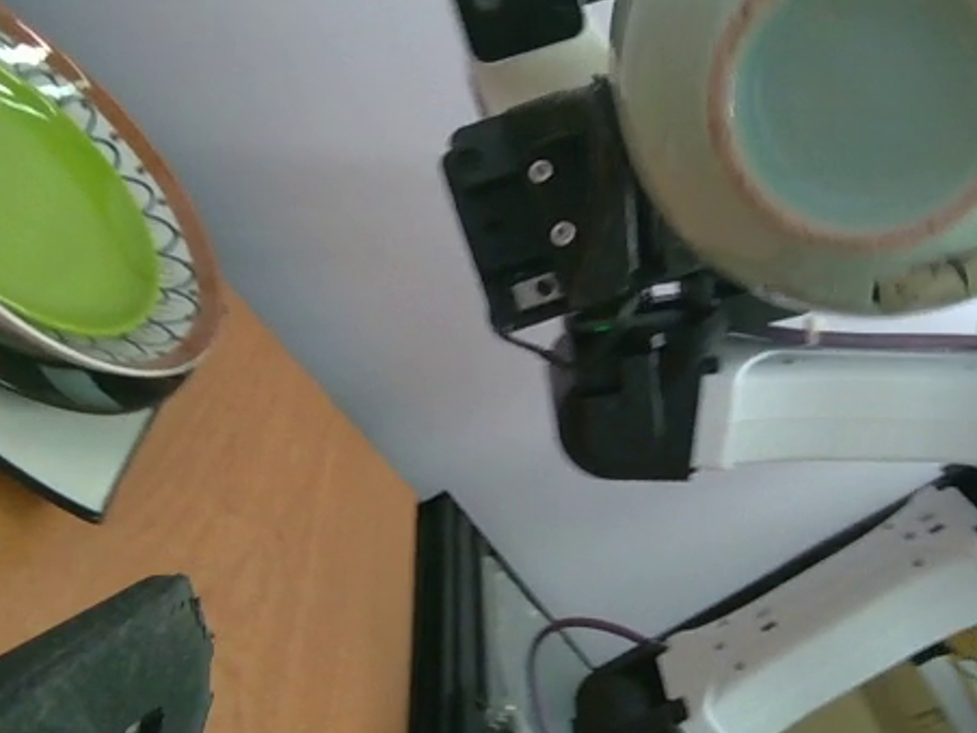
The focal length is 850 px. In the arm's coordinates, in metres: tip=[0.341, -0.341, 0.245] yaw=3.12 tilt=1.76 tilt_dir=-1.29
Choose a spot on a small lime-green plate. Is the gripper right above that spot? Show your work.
Small lime-green plate: at (11, 191)
Where the gripper would land: below the image
Error right in the image ≈ -0.198 m
Error up in the image ≈ 0.277 m
Image right, in the arm's axes = (cos(yaw), sin(yaw)) = (cos(3.12), sin(3.12)) = (-1.000, 0.022)
Image up, in the arm's axes = (-sin(yaw), cos(yaw)) = (-0.022, -1.000)
Move = error right × image right + error up × image up = -0.198 × (-1.000, 0.022) + 0.277 × (-0.022, -1.000) = (0.192, -0.281) m
New position = tip + move = (0.341, -0.341) + (0.192, -0.281) = (0.533, -0.622) m
Length of the move = √(0.192² + (-0.281)²) = 0.340 m
Lined up (within 0.02 m)? 0.340 ≥ 0.02, so no
